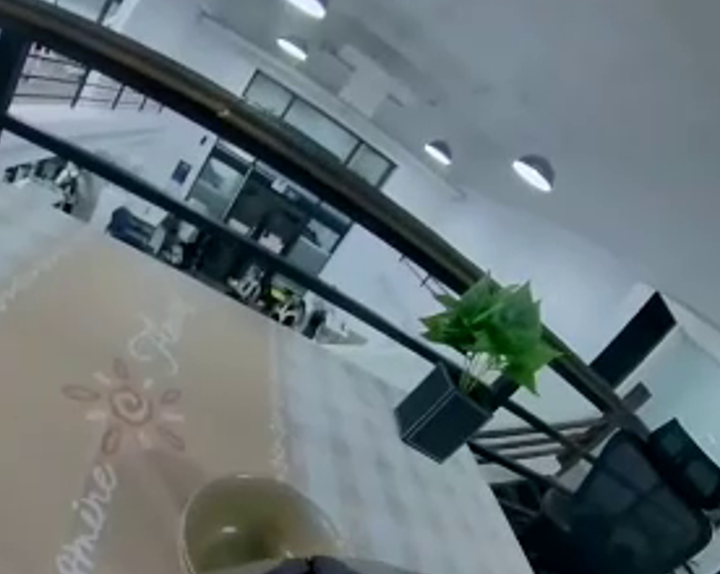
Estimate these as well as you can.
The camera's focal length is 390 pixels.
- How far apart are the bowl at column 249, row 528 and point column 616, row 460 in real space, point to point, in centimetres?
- Roughly 136.6 centimetres
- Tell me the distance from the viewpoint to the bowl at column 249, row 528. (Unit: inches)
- Roughly 9.5 inches
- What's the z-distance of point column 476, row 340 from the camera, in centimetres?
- Roughly 45.6 centimetres
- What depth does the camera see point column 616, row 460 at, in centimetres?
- Roughly 114.1 centimetres
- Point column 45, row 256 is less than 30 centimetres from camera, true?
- No
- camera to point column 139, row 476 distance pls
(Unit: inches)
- Roughly 9.4 inches
